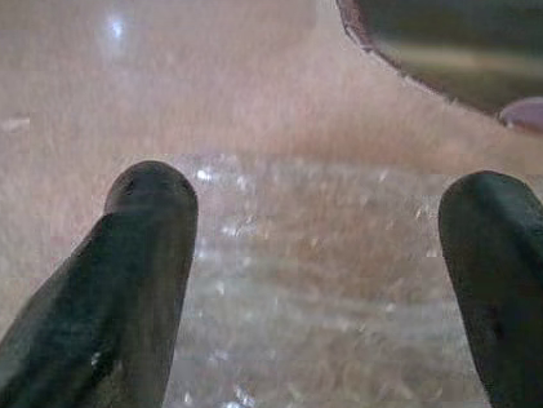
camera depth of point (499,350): 7.7 centimetres
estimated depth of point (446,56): 51.8 centimetres
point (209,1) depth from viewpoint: 23.2 centimetres
